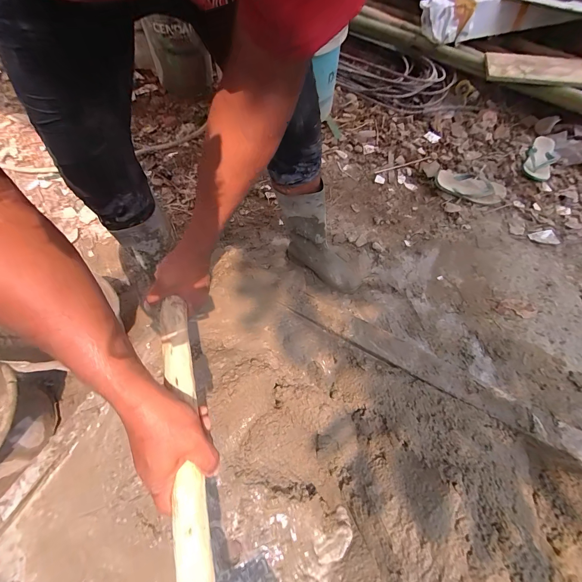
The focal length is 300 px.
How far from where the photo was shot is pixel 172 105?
137.9 cm

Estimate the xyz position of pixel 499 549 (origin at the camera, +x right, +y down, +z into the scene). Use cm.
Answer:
(41.0, 50.8, 59.9)

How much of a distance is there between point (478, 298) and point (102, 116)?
1.105 metres

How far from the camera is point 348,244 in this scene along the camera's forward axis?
1.100 meters

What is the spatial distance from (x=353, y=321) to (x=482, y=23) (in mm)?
1529

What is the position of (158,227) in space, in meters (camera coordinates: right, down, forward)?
(-0.341, -0.164, 0.786)

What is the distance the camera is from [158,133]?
1.353 meters

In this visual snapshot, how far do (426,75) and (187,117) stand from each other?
109.4 cm

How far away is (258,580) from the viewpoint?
0.603 meters

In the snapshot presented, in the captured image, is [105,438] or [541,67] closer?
[105,438]

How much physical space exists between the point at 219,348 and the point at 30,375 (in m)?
0.545

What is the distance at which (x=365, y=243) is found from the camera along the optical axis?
1104 mm

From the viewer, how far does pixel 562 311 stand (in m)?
0.971

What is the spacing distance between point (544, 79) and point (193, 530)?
176.9 cm

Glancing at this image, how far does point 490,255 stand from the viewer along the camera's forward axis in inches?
42.73

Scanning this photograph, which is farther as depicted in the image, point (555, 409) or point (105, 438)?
point (555, 409)

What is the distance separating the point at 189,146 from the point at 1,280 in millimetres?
1244

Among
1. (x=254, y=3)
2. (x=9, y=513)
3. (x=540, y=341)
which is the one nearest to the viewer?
(x=254, y=3)

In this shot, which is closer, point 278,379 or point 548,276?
point 278,379

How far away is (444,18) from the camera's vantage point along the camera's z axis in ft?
4.299

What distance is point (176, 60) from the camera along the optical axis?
4.397ft

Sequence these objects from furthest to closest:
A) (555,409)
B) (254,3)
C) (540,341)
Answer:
(540,341)
(555,409)
(254,3)

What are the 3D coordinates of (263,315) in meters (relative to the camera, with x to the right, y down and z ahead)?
(-0.076, 0.069, 0.843)
